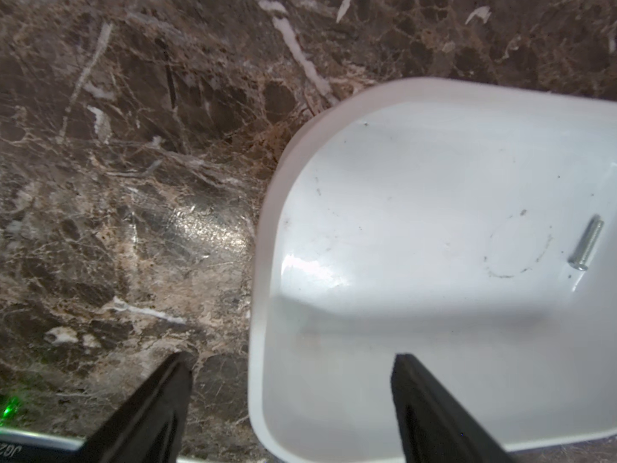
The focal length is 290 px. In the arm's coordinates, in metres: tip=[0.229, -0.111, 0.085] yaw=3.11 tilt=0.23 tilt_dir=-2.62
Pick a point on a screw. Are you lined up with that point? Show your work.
Screw: pixel (586, 245)
Where the gripper would land: (266, 254)
Gap right in the image ≈ 0.216 m
Gap up in the image ≈ -0.010 m, after correcting for the viewing angle (in raw pixels, the point is above the landing spot)
Image right, in the arm's axes = (cos(yaw), sin(yaw)) = (cos(3.11), sin(3.11)) = (-1.000, 0.032)
Image up, in the arm's axes = (-sin(yaw), cos(yaw)) = (-0.032, -1.000)
Move = gap right × image right + gap up × image up = 0.216 × (-1.000, 0.032) + (-0.010) × (-0.032, -1.000) = (-0.216, 0.017) m
New position = tip + move = (0.229, -0.111) + (-0.216, 0.017) = (0.013, -0.094) m
Distance to move = √((-0.216)² + 0.017²) = 0.217 m
Lined up (within 0.02 m)? 0.217 ≥ 0.02, so no
